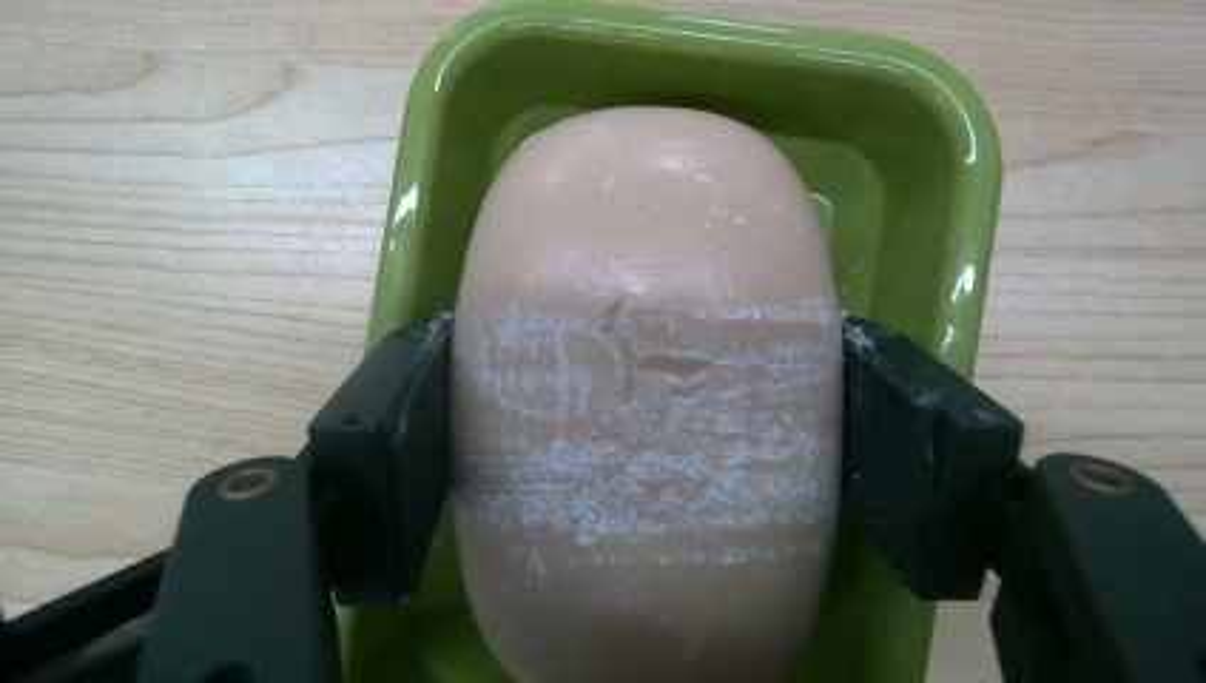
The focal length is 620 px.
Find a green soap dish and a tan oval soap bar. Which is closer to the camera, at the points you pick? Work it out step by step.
Green soap dish: pixel (871, 115), depth ≈ 9.4 cm
Tan oval soap bar: pixel (647, 345), depth ≈ 7.4 cm
Depths: 7.4 < 9.4
Closer: tan oval soap bar
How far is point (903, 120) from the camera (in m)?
0.091
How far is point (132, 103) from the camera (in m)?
0.140
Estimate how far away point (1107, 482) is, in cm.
6.3
